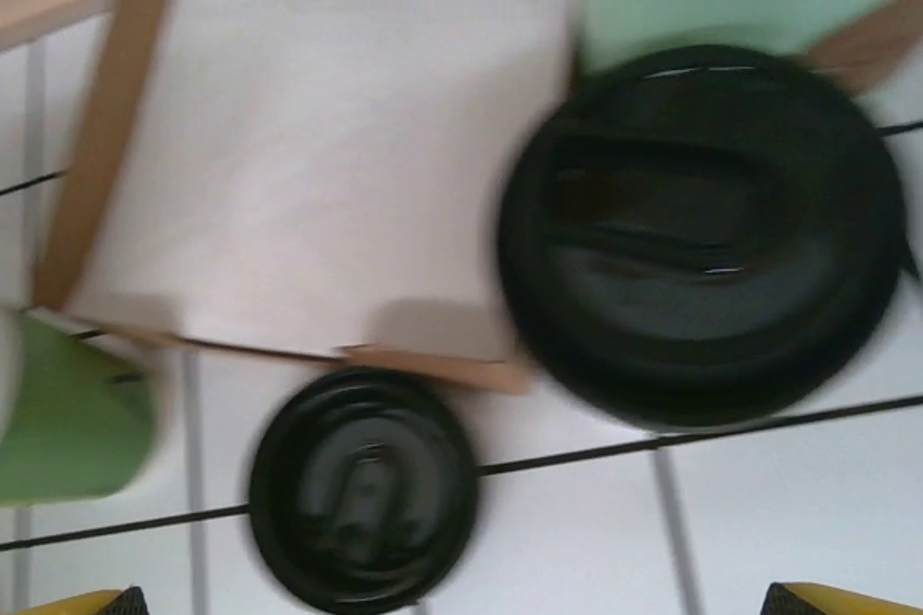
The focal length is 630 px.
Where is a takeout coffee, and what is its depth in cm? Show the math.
Pixel: (702, 231)
Opposite edges: (642, 58), (762, 418)
Size in pixels = √((762 - 642)² + (418 - 58)²) = 379 px
Physical size ≈ 8.1 cm
Depth = focal length × physical size / size in pixels = 630 × 8.1 / 379 = 13.5 cm
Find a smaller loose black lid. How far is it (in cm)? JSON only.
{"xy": [362, 491], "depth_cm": 24.3}
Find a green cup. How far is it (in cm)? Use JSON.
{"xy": [72, 430], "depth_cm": 23.2}
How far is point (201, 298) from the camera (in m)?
0.27
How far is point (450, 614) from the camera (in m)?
0.24
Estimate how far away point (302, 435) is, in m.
0.25
